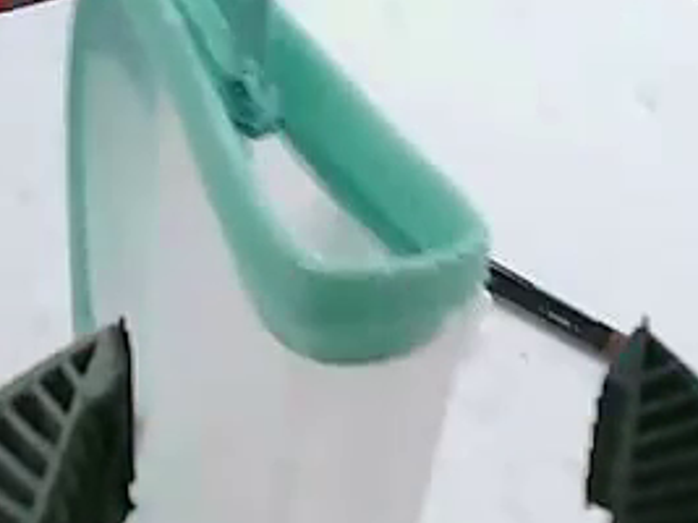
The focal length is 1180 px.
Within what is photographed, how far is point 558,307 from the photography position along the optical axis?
47.2 centimetres

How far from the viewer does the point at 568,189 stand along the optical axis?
0.545 m

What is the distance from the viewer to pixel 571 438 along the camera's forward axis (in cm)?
42.7

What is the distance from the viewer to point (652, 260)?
1.692 ft

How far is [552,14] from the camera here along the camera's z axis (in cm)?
66.8

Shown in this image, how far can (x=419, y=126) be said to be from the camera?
565mm

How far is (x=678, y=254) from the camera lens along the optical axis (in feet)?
1.705

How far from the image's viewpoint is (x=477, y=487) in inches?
15.92
